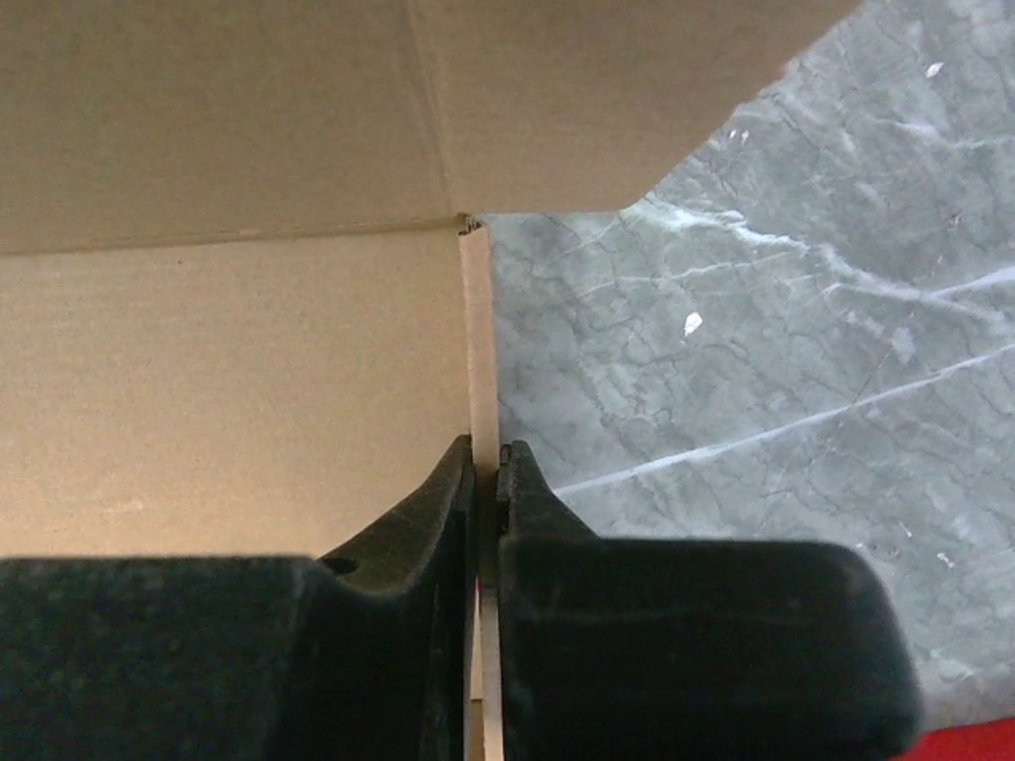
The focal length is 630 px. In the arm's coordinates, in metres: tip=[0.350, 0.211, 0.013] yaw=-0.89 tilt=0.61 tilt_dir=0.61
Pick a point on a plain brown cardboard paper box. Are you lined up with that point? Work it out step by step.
Plain brown cardboard paper box: pixel (248, 352)
Spot straight below the gripper: (505, 440)
Offset right in the image ≈ -0.059 m
Offset up in the image ≈ 0.022 m
Image right, in the arm's axes = (cos(yaw), sin(yaw)) = (cos(-0.89), sin(-0.89)) = (0.629, -0.777)
Image up, in the arm's axes = (-sin(yaw), cos(yaw)) = (0.777, 0.629)
Move = offset right × image right + offset up × image up = -0.059 × (0.629, -0.777) + 0.022 × (0.777, 0.629) = (-0.020, 0.060) m
Target = tip + move = (0.350, 0.211) + (-0.020, 0.060) = (0.330, 0.271) m
Distance to move = √((-0.020)² + 0.060²) = 0.063 m
Lined up (within 0.02 m)? 0.063 ≥ 0.02, so no
